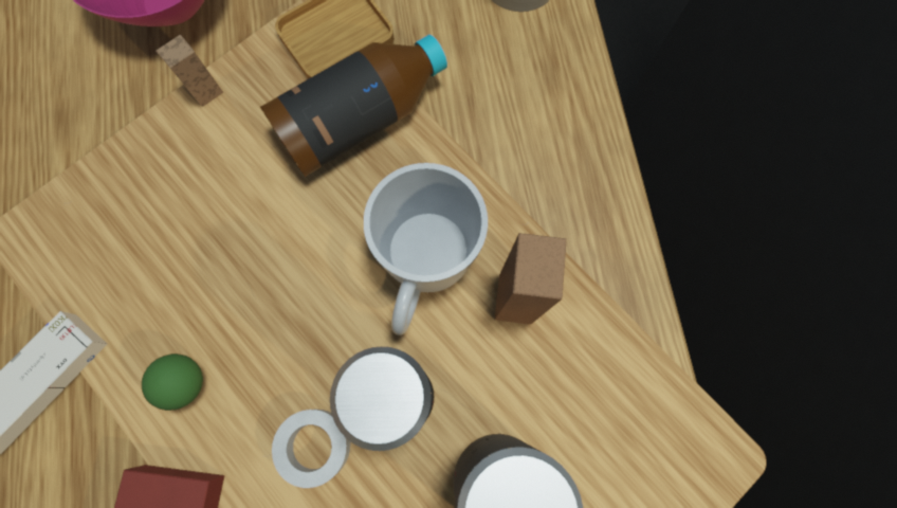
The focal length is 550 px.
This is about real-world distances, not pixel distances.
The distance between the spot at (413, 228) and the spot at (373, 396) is 185 mm.
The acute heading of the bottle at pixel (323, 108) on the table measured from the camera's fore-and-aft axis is 53°.
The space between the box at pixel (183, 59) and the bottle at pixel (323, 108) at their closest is 59 mm.
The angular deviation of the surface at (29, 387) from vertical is 90°.
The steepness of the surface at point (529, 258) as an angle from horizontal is 0°.
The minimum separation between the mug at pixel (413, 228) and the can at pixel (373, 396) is 15 mm.
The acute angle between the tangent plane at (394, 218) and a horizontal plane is 83°.
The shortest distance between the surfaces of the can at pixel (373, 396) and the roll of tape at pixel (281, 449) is 18 mm.
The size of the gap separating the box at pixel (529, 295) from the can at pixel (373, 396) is 67 mm.
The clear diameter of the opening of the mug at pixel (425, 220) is 75 mm.
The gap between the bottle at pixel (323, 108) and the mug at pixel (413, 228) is 61 mm.
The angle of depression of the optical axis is 75°.
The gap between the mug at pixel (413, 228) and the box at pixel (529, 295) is 18 mm.
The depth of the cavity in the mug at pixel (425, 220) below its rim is 76 mm.
